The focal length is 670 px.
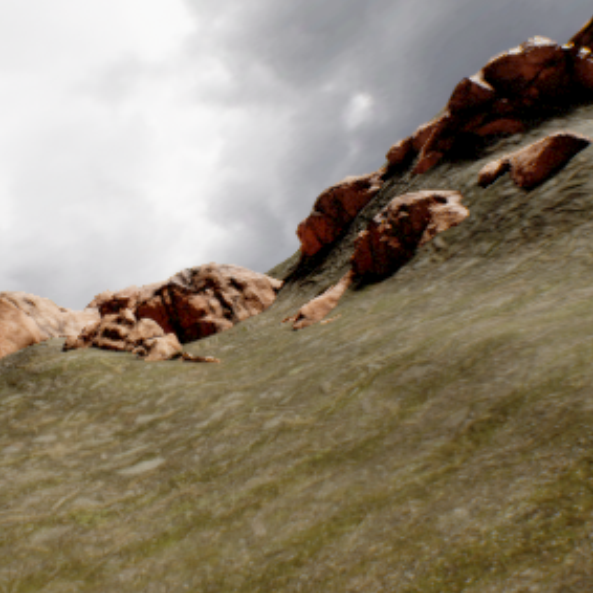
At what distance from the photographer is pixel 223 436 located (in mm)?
20033

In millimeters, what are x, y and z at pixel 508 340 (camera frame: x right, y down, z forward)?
(4482, 885, 16517)

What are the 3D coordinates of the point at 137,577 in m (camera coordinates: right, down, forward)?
(-3.18, 5.40, 13.20)

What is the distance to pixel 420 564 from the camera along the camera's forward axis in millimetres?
10153

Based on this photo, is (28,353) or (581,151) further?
(28,353)

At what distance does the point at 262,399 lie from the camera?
22556 mm

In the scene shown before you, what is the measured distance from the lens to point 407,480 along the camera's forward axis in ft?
42.1

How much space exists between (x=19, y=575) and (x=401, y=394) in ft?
31.4

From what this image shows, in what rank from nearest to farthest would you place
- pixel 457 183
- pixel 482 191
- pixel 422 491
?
pixel 422 491
pixel 482 191
pixel 457 183

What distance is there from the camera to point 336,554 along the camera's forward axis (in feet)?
37.2

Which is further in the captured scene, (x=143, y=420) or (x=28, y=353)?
(x=28, y=353)

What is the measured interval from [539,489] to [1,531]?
13.3m

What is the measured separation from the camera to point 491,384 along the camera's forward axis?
14.8 m

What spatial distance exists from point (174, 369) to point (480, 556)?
22.3 meters

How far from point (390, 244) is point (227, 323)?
13.6m

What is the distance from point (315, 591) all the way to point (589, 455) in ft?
14.1

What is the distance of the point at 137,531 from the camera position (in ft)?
51.0

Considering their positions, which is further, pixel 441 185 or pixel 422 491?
pixel 441 185

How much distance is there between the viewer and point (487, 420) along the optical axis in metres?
13.4

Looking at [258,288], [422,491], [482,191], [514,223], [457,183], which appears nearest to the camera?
[422,491]

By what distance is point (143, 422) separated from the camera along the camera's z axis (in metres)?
24.4

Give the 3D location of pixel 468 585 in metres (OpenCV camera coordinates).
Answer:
(1.95, 3.49, 9.28)

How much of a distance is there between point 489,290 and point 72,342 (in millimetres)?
24017
